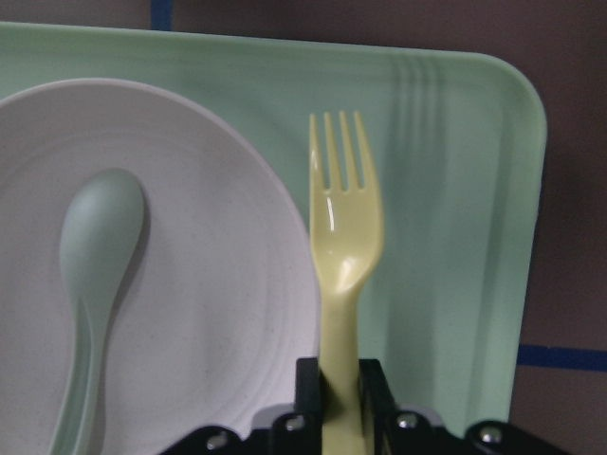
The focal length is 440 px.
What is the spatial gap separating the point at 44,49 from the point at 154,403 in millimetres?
178

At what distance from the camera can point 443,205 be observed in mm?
200

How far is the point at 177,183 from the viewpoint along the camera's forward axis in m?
0.20

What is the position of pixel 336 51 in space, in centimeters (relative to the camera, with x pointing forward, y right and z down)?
(20.0, 1.4, -8.1)

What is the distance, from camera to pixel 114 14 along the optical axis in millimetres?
207

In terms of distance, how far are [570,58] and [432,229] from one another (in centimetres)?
9.6

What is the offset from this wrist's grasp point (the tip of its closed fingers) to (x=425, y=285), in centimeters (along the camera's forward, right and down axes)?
(4.2, 4.3, -3.2)

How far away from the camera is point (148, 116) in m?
0.19

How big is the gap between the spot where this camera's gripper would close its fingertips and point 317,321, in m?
0.03

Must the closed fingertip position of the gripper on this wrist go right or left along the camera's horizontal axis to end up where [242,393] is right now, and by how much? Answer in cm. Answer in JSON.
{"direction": "left", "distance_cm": 4.1}

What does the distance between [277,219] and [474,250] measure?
0.09 metres

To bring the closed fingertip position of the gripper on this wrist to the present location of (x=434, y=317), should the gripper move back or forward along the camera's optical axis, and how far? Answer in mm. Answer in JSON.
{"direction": "forward", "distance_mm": 43}

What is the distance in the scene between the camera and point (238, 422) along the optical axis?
0.20 meters

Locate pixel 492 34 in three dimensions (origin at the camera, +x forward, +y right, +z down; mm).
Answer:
(195, 83, -86)

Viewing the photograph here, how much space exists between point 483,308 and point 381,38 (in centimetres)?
13.1

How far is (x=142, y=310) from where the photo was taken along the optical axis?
20.7 centimetres

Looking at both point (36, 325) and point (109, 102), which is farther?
point (36, 325)

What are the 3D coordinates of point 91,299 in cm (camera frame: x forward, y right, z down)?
(19.8, -9.6, 3.2)

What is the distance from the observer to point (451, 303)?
0.663 feet

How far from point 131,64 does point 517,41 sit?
17.6cm

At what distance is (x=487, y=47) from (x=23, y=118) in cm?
20.6

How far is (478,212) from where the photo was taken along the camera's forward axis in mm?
199

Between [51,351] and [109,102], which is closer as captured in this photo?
[109,102]

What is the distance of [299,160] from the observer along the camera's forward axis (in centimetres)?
20.4
